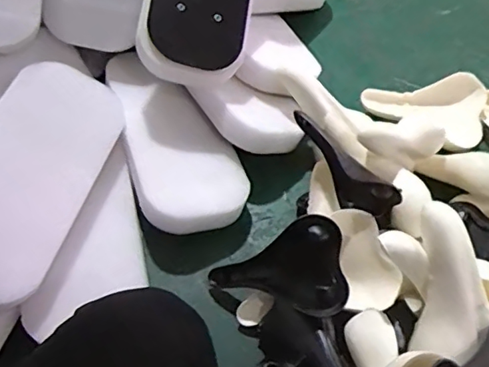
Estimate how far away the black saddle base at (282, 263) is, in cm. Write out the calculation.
Edge pixels: (208, 276), (344, 276)
True span ≈ 21.6 cm
Apparent span = 344 − 208 = 136 px
Focal length ≈ 520 px
Distance = focal length × true span ÷ apparent span = 520 × 21.6 ÷ 136 = 82.6 cm
